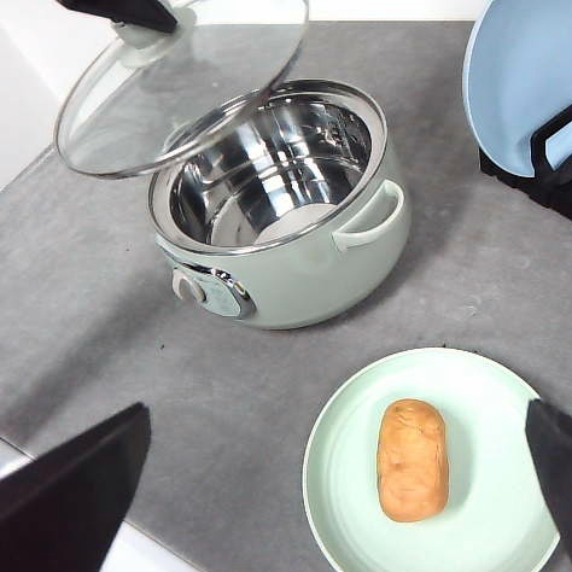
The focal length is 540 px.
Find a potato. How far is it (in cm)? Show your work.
Pixel: (413, 463)
Opposite edges: (412, 400), (412, 520)
Apparent size = 520 - 400 = 120 px
Real size ~ 8.6 cm
Depth = focal length * real size / apparent size = 540 * 8.6 / 120 = 38.7 cm
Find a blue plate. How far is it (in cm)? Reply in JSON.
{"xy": [538, 53], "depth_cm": 53.6}
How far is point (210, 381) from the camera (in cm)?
54.1
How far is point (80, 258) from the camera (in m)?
0.712
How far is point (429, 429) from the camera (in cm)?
40.6
